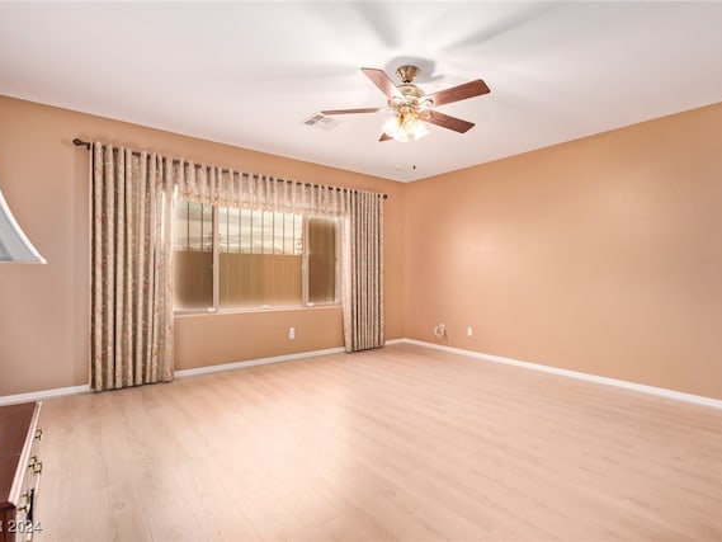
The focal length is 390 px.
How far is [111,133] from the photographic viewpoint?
4.12 metres

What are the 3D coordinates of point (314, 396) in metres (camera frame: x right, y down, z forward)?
(-0.46, 1.24, 3.87)

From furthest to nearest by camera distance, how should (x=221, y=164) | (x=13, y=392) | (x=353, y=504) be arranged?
(x=221, y=164) > (x=13, y=392) > (x=353, y=504)

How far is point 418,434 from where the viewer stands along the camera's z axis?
9.63 feet

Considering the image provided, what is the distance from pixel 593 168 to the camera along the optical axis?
4.32 metres

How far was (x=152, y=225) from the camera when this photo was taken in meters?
4.28

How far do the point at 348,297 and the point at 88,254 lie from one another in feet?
10.5

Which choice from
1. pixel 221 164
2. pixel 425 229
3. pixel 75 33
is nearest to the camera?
pixel 75 33

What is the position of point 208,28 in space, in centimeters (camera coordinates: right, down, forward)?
(-98, -156, 256)

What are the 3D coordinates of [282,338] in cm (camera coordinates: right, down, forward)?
(-106, 91, 535)

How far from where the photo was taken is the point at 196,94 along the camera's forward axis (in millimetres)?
3504

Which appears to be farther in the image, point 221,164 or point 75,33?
point 221,164

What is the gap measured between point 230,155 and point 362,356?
3.22m

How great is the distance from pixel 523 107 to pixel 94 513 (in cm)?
430

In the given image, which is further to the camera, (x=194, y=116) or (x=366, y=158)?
(x=366, y=158)

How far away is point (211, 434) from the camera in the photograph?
117 inches

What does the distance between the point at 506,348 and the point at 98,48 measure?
5.16 metres

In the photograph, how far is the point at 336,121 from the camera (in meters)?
4.02

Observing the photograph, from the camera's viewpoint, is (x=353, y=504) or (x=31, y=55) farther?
(x=31, y=55)

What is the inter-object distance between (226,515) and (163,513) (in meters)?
0.33

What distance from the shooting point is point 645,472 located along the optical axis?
233 centimetres

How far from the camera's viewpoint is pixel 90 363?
396 cm

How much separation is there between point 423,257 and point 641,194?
3.16m
